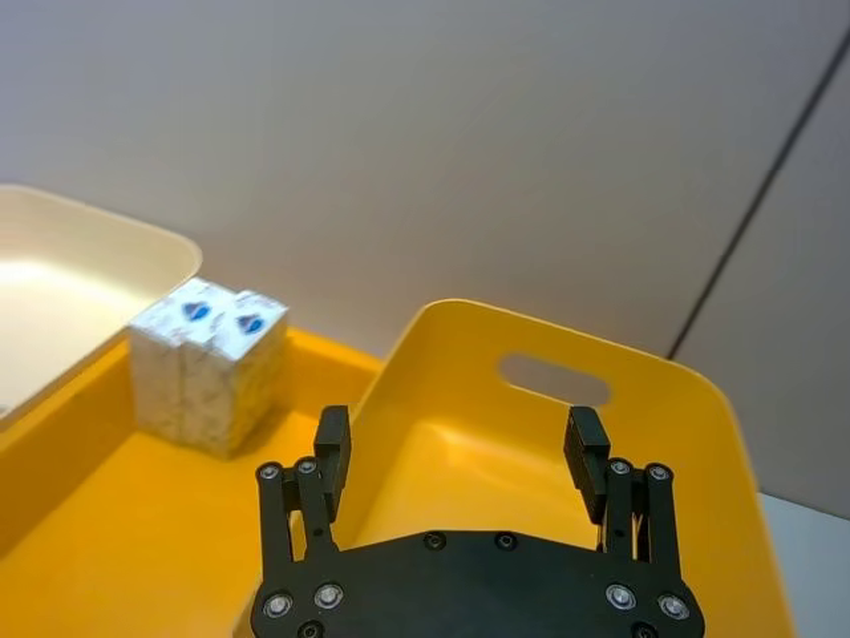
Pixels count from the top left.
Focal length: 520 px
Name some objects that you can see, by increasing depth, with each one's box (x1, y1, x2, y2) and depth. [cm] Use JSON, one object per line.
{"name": "white patterned box", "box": [128, 278, 235, 443], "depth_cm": 30.2}
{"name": "white patterned box", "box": [183, 291, 288, 456], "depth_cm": 30.3}
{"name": "yellow plastic bin", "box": [0, 330, 380, 638], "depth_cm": 30.8}
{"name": "yellow plastic bin", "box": [335, 300, 794, 638], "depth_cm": 40.5}

